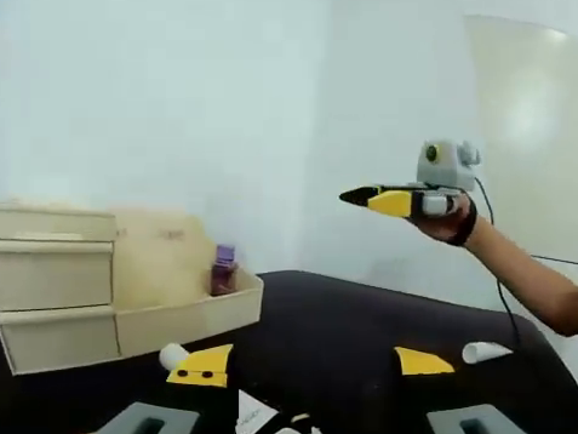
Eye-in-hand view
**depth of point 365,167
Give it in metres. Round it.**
About 0.68 metres from the camera.

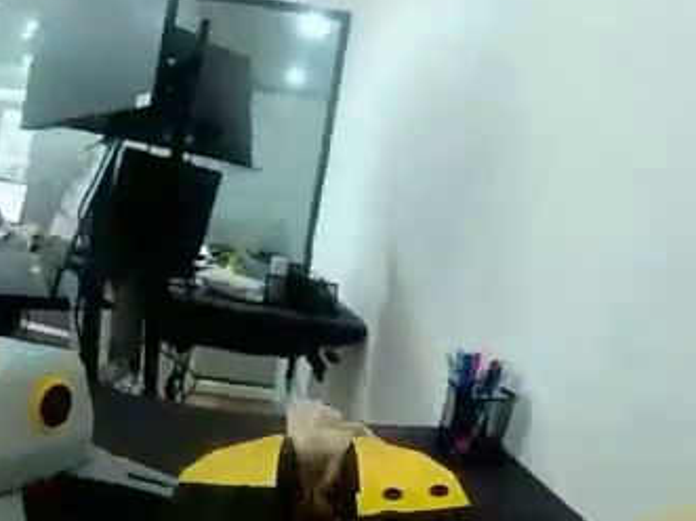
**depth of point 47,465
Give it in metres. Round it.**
About 0.15 metres from the camera.

